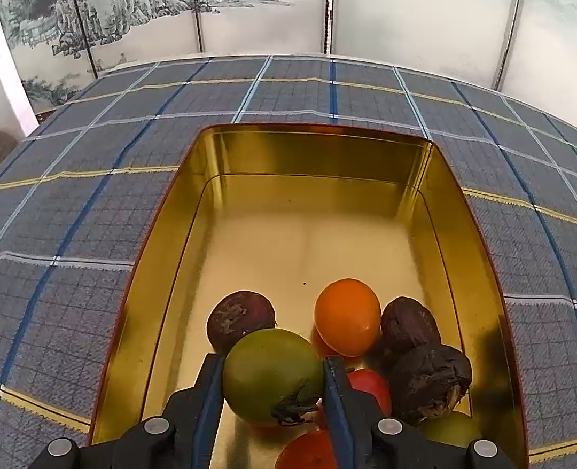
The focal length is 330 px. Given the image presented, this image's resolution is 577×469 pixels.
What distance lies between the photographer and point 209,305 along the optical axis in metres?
0.184

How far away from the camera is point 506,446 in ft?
0.319

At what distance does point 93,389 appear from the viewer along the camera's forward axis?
14.5 centimetres

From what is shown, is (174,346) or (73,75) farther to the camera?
(73,75)

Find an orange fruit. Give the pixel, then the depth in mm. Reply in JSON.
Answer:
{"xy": [347, 315], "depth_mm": 150}

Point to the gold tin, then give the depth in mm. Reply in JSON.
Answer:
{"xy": [173, 259], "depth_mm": 193}

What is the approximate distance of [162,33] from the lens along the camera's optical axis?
968mm

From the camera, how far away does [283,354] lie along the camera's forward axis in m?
0.102

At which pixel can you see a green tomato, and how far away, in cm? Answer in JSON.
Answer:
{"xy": [272, 376], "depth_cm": 9.8}

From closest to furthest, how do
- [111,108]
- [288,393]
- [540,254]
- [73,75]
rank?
[288,393], [540,254], [111,108], [73,75]

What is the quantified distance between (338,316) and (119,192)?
0.216 metres

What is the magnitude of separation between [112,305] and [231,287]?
0.258 ft

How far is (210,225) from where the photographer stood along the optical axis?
22.7cm

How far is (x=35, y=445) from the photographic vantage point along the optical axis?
11.5cm

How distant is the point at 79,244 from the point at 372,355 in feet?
0.730

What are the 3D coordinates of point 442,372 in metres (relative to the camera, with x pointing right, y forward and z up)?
(0.067, 0.120, -0.056)

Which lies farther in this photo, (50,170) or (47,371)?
(50,170)

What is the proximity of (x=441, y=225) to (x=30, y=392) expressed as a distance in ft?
0.956

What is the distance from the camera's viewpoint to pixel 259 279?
0.197m

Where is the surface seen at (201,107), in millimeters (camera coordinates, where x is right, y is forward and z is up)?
(-101, 365, 155)
